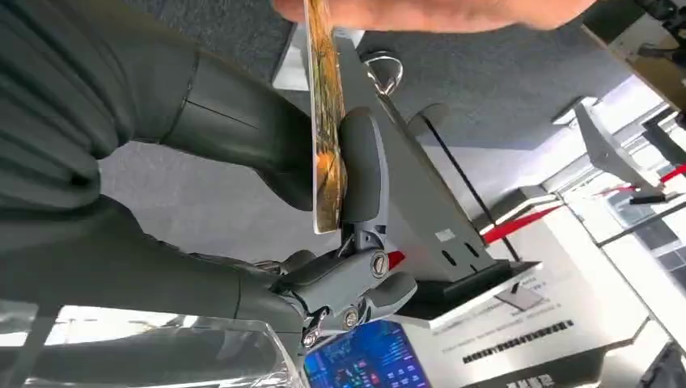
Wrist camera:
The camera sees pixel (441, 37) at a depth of 1.57 meters.
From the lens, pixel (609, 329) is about 4.40 meters away.
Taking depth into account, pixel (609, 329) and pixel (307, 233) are 4.20 meters apart.
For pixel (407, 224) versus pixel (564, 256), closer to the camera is pixel (407, 224).
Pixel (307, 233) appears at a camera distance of 2.91 meters.
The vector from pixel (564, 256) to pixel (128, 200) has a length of 5.23 meters.
